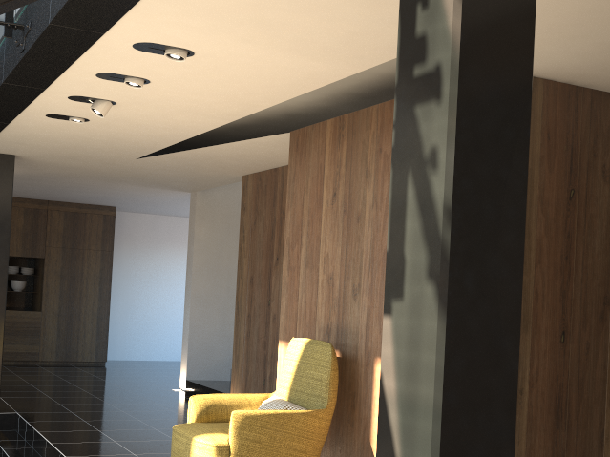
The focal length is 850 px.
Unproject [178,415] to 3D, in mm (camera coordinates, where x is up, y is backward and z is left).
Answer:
(-2035, -9063, 1380)

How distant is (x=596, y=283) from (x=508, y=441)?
382 centimetres

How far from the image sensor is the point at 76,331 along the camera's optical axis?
13855mm

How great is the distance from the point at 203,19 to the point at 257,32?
304 mm

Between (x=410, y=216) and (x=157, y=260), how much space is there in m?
14.3

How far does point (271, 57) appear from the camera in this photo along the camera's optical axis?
15.4 feet

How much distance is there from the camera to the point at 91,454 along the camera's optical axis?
22.1ft

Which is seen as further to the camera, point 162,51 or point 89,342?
point 89,342

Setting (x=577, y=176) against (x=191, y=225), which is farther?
(x=191, y=225)

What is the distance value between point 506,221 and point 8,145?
7517mm

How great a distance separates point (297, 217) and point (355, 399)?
161cm

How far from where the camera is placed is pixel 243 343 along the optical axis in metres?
9.19

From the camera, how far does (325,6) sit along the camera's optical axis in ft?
12.6

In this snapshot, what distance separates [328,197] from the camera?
20.3 feet

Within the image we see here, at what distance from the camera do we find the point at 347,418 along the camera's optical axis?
5.70 meters

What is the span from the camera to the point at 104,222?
14162 millimetres

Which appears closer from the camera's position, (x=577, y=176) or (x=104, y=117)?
(x=577, y=176)

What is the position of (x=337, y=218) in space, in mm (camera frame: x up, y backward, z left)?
(73, -6046, -228)

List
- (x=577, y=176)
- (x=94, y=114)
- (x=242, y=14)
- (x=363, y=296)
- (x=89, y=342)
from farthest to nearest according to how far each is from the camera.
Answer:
(x=89, y=342) → (x=94, y=114) → (x=363, y=296) → (x=577, y=176) → (x=242, y=14)

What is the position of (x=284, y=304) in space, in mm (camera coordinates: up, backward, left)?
(-602, -6647, 159)

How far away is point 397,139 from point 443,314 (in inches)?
13.5

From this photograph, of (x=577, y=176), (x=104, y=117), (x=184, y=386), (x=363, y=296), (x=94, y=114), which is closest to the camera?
(x=577, y=176)

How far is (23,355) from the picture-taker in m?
13.4
